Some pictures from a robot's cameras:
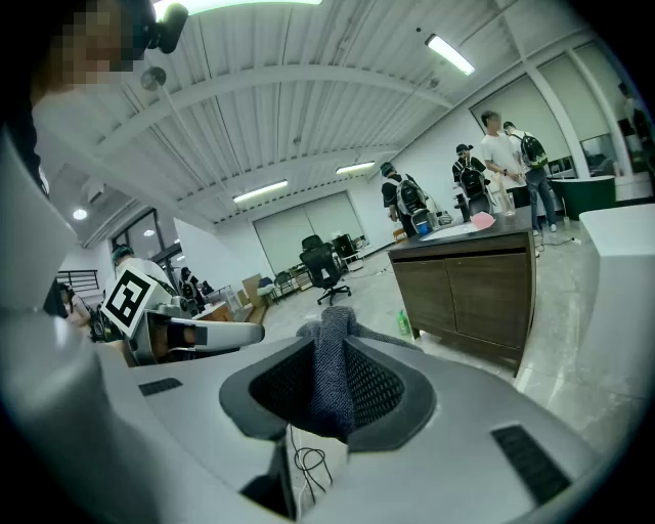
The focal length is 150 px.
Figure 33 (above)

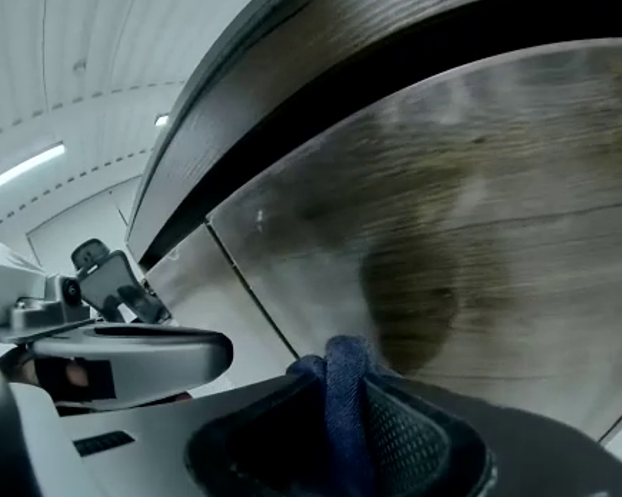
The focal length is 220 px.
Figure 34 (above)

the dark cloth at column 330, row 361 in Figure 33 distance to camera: 7 cm
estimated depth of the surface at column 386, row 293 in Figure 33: 212 cm
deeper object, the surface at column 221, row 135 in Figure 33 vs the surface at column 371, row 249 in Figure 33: The surface at column 371, row 249 in Figure 33
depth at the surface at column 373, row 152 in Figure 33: 341 cm
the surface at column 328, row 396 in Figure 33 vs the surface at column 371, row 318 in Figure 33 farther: The surface at column 371, row 318 in Figure 33
